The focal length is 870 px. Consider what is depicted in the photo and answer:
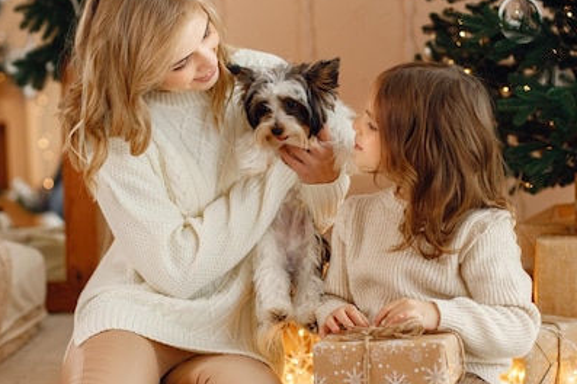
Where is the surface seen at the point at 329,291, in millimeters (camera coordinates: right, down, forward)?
(96, 236, 2041)

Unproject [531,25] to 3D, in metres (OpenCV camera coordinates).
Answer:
(0.69, -0.47, 2.47)

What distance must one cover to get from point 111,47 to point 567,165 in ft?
4.80

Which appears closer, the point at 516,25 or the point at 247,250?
the point at 247,250

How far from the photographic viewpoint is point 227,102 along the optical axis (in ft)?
6.99

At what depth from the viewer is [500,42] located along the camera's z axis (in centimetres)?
246

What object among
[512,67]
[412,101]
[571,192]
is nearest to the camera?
[412,101]

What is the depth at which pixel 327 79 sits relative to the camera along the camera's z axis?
77.0 inches

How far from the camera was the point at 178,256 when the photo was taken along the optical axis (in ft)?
6.47

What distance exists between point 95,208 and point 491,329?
2348 millimetres

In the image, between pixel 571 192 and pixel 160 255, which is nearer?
pixel 160 255

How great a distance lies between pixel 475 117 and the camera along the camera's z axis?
6.09ft

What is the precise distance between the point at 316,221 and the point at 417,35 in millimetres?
1792

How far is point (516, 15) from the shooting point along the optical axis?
2.45m

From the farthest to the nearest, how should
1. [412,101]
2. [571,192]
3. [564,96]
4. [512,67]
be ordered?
[571,192] → [512,67] → [564,96] → [412,101]

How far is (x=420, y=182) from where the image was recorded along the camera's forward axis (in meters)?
1.86

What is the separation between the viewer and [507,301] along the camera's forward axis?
182 centimetres

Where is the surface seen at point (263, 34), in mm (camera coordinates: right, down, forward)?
(-106, -679, 3763)

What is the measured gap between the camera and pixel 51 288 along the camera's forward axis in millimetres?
3846

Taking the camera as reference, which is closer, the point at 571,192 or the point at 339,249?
the point at 339,249

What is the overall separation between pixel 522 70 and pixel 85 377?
1.61 metres

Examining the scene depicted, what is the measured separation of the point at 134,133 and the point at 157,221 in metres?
0.21

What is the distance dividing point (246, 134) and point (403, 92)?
1.27ft
